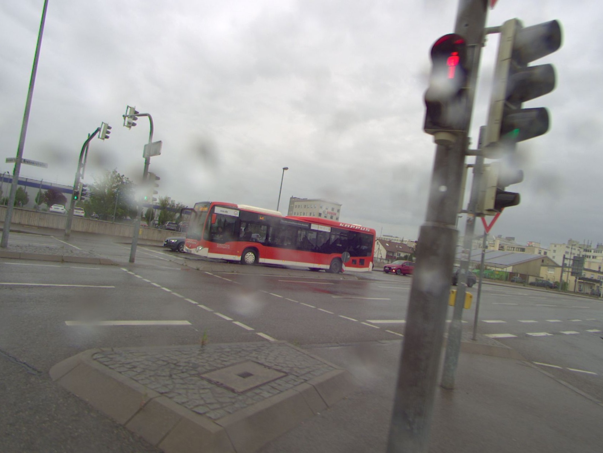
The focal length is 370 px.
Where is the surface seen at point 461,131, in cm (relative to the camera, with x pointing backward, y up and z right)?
(-234, 58, 102)

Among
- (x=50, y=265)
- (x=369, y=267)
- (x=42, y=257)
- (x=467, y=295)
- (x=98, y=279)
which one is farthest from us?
(x=369, y=267)

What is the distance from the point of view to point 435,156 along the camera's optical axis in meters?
2.60

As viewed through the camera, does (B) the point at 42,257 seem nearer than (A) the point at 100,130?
Yes

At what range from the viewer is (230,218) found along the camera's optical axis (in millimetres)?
18743

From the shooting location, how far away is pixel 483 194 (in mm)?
4755

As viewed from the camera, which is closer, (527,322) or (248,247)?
(527,322)

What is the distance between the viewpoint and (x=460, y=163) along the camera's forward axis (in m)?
2.50

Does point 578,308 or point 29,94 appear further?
point 578,308

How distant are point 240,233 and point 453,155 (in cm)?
1698

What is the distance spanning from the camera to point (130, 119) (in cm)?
1649

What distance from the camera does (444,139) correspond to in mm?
2334

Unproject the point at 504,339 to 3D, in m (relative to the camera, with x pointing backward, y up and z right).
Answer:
(-9.32, -2.79, 5.25)

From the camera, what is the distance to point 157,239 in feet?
96.8

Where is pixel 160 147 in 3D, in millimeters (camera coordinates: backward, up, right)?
(-13815, 2747, -5108)

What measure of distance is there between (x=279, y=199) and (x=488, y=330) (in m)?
26.7

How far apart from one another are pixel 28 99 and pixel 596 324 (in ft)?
83.5

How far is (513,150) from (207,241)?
660 inches

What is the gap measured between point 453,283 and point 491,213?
2.40 metres

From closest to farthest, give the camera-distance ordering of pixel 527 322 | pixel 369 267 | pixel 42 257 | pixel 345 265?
pixel 42 257 → pixel 527 322 → pixel 345 265 → pixel 369 267

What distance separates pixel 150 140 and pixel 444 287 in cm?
1405

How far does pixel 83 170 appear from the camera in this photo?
23807 millimetres

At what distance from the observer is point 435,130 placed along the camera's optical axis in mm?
2350
